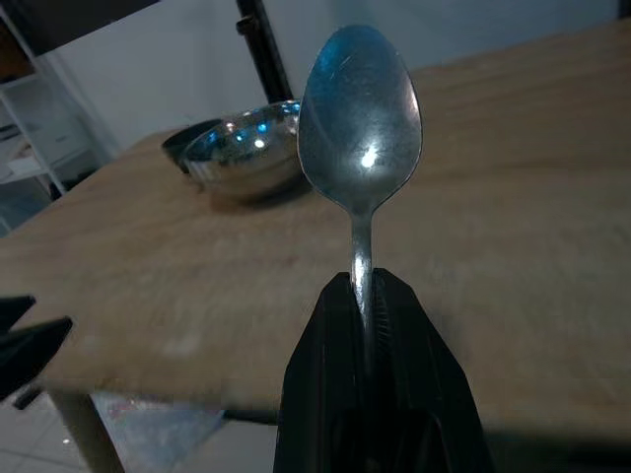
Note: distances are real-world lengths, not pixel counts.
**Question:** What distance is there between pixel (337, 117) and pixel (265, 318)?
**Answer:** About 7.2 inches, straight-line.

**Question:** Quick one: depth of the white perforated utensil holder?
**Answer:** I can't answer that: there isn't a white perforated utensil holder in the photo.

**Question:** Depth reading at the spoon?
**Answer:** Somewhere near 4.7 inches.

